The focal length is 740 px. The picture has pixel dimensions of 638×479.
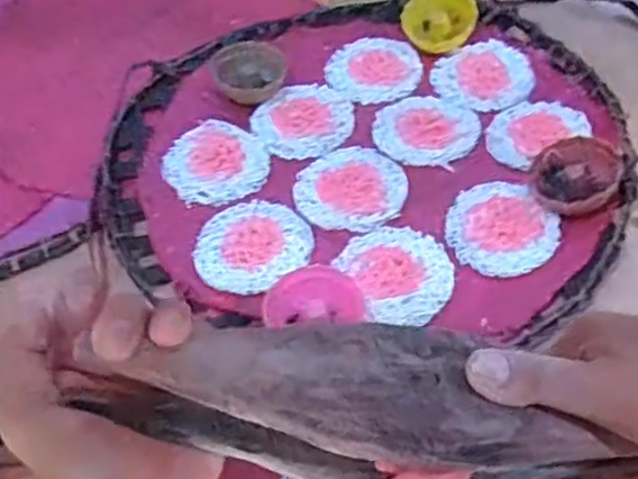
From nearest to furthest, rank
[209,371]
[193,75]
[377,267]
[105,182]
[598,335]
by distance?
1. [209,371]
2. [598,335]
3. [377,267]
4. [105,182]
5. [193,75]

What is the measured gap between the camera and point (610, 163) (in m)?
0.506

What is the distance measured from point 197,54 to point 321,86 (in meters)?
0.112

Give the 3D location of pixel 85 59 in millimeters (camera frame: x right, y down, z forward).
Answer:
(-197, -153, 628)

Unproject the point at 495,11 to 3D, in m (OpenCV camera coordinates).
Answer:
(0.151, -0.194, 0.637)

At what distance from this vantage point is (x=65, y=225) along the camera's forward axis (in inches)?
21.05

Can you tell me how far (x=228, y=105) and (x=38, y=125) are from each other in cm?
15.3

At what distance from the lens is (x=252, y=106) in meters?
0.596

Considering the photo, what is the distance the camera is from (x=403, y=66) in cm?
61.7

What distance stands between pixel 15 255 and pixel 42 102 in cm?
14.9

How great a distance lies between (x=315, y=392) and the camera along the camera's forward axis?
0.283 m

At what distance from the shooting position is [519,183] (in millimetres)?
521

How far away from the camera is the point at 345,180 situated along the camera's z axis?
0.542 metres

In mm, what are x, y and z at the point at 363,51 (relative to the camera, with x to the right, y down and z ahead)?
(38, -159, 630)

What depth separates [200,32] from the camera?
665 mm

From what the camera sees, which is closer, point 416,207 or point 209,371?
point 209,371

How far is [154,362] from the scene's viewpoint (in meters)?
0.285

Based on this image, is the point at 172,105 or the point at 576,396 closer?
the point at 576,396

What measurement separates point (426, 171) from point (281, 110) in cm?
12.7

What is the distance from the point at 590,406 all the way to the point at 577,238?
0.230m

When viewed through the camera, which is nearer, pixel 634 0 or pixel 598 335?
pixel 598 335

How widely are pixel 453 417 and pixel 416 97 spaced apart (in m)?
0.360

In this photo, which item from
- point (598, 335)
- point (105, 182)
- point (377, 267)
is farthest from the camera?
point (105, 182)
